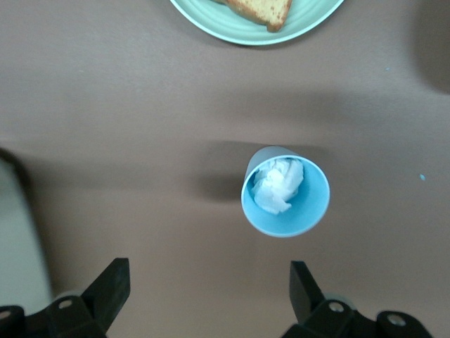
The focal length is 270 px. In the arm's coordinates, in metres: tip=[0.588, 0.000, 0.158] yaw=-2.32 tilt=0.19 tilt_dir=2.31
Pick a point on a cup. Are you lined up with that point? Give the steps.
Cup: at (285, 191)
Going straight down, the gripper lands at: (220, 186)
Offset right in the picture ≈ 0.068 m
Offset up in the picture ≈ 0.008 m
Picture right, in the arm's axes = (cos(yaw), sin(yaw)) = (cos(-2.32), sin(-2.32)) = (-0.681, -0.732)
Picture up, in the arm's axes = (-sin(yaw), cos(yaw)) = (0.732, -0.681)
Move = offset right × picture right + offset up × picture up = 0.068 × (-0.681, -0.732) + 0.008 × (0.732, -0.681) = (-0.040, -0.055) m
New position = tip + move = (0.588, 0.000) + (-0.040, -0.055) = (0.548, -0.055) m
Distance to move = √((-0.040)² + (-0.055)²) = 0.068 m
Lined up (within 0.02 m)? 0.068 ≥ 0.02, so no
